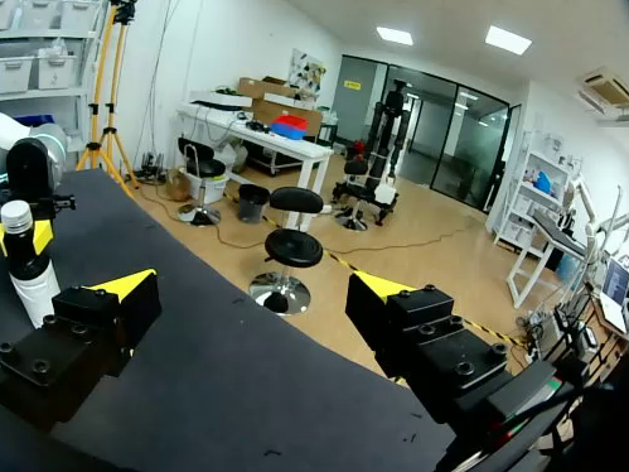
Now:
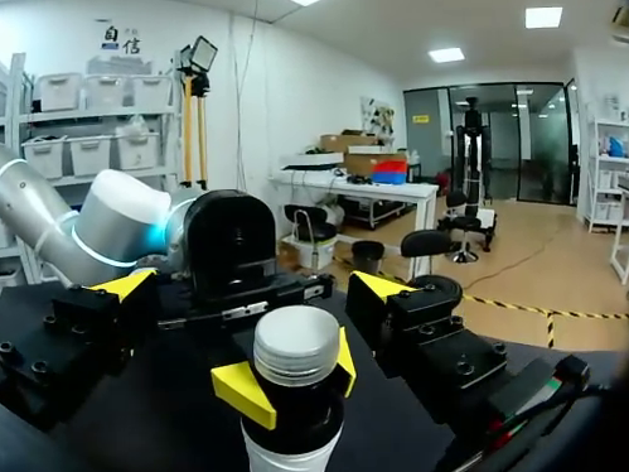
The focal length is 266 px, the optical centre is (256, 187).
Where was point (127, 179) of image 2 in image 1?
[4, 120]
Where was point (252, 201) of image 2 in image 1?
[31, 148]
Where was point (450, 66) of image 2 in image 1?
[396, 46]
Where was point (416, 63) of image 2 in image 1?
[362, 33]
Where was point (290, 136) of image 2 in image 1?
[210, 73]
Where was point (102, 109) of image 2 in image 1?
[31, 30]
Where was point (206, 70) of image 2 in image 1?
[134, 0]
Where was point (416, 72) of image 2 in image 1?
[360, 41]
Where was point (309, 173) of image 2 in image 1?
[213, 111]
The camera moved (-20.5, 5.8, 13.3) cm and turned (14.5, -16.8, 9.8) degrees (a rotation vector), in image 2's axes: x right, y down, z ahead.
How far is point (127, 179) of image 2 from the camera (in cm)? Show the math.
In image 1: (4, 120)
Lens distortion: too large to triangulate
Estimated depth ≈ 30.8 cm
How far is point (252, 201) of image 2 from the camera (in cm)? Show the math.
In image 1: (31, 148)
Lens distortion: too large to triangulate
Estimated depth ≈ 19.2 cm
